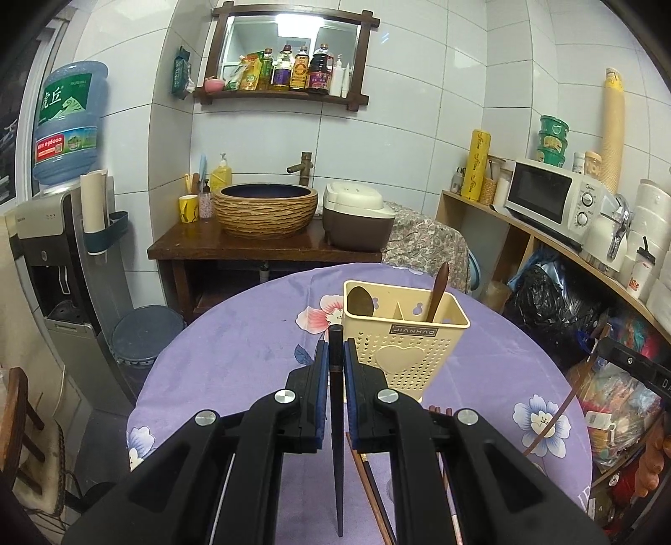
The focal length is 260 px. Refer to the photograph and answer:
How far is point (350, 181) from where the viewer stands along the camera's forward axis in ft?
3.80

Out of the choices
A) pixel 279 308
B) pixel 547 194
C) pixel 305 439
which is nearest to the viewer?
pixel 305 439

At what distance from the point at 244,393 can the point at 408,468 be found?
12.42 inches

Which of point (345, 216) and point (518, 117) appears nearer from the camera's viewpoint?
point (345, 216)

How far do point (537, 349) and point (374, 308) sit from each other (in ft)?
1.48

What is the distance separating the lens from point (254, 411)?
2.69 inches

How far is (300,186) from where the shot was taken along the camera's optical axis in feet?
3.26

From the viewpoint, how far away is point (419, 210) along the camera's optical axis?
4.231ft

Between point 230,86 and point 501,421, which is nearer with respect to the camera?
point 501,421

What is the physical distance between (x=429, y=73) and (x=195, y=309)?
152.6 cm

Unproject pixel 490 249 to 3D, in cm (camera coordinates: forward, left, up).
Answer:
(113.6, -78.3, 16.3)

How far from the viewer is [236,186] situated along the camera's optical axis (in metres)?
0.93

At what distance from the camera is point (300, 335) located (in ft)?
1.40

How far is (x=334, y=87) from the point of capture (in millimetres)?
852

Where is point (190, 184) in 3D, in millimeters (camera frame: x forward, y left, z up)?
(949, 646, 430)

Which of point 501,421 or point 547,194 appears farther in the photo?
point 547,194

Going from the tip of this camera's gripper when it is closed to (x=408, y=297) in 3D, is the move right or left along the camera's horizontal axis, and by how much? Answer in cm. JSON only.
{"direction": "right", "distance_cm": 9.1}

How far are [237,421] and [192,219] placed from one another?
106.6 cm

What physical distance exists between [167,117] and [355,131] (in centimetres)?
81.3

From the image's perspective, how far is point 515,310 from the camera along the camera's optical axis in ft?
2.41

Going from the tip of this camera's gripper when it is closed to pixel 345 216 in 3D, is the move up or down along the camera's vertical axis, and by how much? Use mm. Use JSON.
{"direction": "up", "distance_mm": 224}

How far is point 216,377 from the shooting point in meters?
0.32

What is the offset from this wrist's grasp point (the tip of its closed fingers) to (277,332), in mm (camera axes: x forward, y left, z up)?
(297, 100, -53)

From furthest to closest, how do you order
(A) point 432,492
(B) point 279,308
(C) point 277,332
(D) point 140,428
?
1. (B) point 279,308
2. (C) point 277,332
3. (D) point 140,428
4. (A) point 432,492

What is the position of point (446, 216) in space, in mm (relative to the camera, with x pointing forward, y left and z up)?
(1308, -611, 362)

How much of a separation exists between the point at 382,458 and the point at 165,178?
3.382 feet

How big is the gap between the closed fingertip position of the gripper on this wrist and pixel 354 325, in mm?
124
